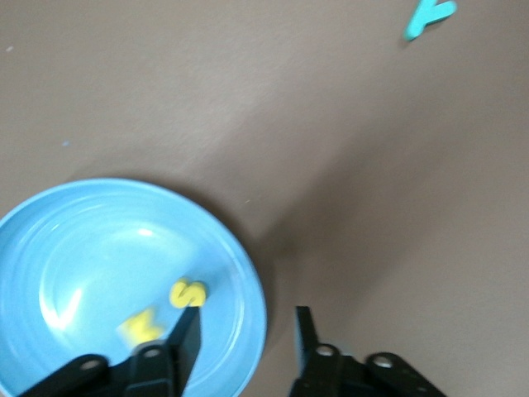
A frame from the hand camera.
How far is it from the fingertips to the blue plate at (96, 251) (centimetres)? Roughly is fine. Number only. 13
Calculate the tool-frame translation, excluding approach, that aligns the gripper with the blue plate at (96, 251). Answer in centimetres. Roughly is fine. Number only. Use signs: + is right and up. -11, 2
